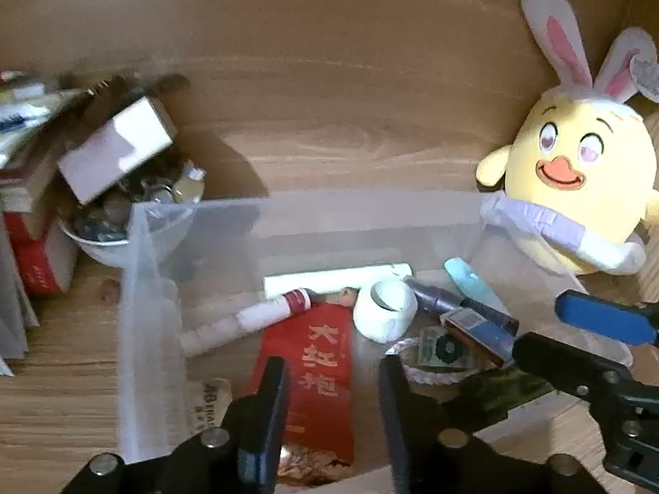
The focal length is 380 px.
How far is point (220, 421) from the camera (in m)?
0.17
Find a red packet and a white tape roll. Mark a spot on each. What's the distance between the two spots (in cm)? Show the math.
Red packet: pixel (313, 339), depth ~ 22.5 cm
White tape roll: pixel (385, 309), depth ~ 23.4 cm
Gap across the image ~ 4.8 cm
Depth gap = 23.4 - 22.5 = 0.9 cm
Total distance = sqrt(gap across the image**2 + depth gap**2) = sqrt(4.8**2 + 0.9**2) = 4.9 cm
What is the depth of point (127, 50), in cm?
20.3
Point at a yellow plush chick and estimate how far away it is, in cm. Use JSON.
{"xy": [581, 154], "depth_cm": 25.1}
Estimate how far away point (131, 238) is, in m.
0.16
